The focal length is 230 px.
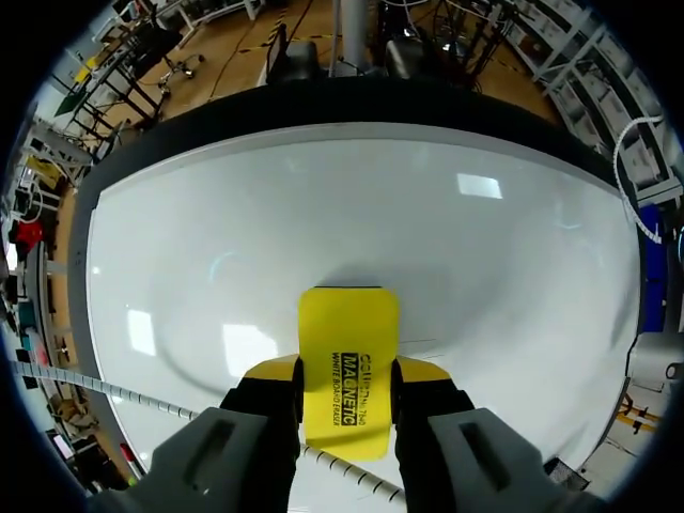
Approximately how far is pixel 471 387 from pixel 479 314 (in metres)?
0.055

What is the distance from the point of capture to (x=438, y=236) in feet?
0.443

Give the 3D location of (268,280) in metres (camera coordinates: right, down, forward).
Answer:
(-0.049, 0.012, 0.135)

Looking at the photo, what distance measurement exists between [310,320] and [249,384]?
0.040 metres

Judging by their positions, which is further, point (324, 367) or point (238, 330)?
point (238, 330)

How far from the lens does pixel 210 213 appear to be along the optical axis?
14.0 centimetres

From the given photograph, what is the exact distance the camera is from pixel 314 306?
10.0cm

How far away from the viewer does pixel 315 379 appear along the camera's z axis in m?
0.094

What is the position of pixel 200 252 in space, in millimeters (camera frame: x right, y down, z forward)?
(-106, -6, 137)

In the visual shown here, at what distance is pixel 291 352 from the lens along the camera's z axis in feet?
0.430

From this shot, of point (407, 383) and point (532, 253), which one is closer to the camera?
point (407, 383)

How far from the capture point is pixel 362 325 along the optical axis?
9.8cm

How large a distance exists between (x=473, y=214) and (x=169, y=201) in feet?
0.784

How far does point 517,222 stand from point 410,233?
3.62 inches

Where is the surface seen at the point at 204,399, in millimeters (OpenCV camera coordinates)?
(-114, 110, 128)

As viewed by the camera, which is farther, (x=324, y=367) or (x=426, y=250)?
(x=426, y=250)

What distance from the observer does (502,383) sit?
0.411 ft

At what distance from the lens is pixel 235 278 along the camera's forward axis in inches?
5.33

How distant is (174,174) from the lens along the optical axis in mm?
144

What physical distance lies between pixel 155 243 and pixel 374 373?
0.193 metres

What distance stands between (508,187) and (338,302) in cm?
15.6
